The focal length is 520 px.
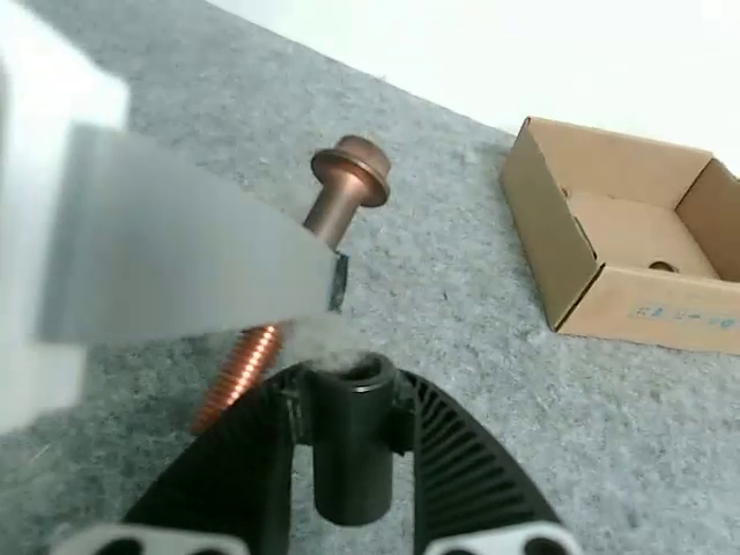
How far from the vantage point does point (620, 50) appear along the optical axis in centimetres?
38.9

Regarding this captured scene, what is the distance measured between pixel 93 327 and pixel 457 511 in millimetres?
59

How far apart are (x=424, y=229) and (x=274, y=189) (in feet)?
0.318

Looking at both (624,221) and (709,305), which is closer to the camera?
(709,305)

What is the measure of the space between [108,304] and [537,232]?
300mm

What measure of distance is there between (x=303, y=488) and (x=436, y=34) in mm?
376

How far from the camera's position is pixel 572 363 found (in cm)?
28.0

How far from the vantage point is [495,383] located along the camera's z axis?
0.257 metres

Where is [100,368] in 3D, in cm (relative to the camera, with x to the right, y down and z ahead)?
(-11.5, 3.6, 21.1)

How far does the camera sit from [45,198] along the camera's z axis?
0.050 metres

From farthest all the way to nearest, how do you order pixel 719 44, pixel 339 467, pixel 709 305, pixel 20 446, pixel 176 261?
pixel 719 44, pixel 709 305, pixel 20 446, pixel 339 467, pixel 176 261

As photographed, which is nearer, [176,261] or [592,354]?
[176,261]

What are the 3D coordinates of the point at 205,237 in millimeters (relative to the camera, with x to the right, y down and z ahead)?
(-23, -5, 66)

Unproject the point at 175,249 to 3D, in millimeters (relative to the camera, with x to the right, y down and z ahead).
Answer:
(-25, -3, 62)

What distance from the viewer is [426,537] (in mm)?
79

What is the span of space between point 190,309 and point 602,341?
0.279 meters

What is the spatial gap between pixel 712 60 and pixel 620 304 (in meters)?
0.219

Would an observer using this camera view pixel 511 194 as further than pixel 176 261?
Yes

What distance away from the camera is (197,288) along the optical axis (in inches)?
2.57

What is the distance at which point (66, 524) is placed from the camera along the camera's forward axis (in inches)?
6.68

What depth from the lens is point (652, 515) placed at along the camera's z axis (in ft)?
0.745

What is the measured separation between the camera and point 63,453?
185mm

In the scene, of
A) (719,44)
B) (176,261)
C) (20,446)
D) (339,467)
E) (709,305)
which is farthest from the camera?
(719,44)
